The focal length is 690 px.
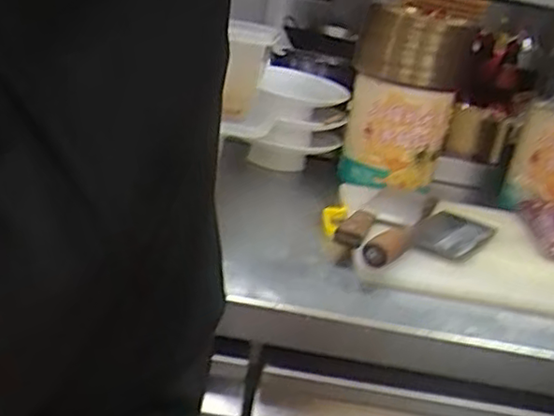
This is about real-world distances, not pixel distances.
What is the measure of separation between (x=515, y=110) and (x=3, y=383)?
119.3 centimetres

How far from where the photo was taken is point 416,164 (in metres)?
1.076

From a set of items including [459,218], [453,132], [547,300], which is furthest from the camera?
[453,132]

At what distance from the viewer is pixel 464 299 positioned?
717 millimetres

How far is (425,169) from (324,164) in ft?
0.739

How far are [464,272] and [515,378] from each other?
15.9 centimetres

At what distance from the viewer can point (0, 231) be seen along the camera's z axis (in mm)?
191

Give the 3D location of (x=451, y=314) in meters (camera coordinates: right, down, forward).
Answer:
(0.175, 0.107, 0.692)

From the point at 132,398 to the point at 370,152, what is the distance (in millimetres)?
805

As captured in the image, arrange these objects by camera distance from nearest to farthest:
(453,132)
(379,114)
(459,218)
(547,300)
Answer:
(547,300)
(459,218)
(379,114)
(453,132)

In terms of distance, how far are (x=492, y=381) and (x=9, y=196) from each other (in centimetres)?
54.9

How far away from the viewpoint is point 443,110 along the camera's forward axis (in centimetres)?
108.2

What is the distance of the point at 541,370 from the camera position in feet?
2.077

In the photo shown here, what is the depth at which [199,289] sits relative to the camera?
315mm

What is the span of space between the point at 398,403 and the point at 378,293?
10.9cm

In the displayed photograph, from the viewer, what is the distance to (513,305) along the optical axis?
0.697 meters

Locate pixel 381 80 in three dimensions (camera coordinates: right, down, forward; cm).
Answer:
(15.7, -19.2, 105.2)

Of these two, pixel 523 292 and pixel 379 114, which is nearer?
pixel 523 292

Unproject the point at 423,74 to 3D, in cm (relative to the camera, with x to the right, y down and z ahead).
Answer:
(21.7, -19.7, 103.6)

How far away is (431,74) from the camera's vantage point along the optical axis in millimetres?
1038

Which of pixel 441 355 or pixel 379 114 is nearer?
pixel 441 355

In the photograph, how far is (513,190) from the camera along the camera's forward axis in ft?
3.618

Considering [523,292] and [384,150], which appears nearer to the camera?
[523,292]
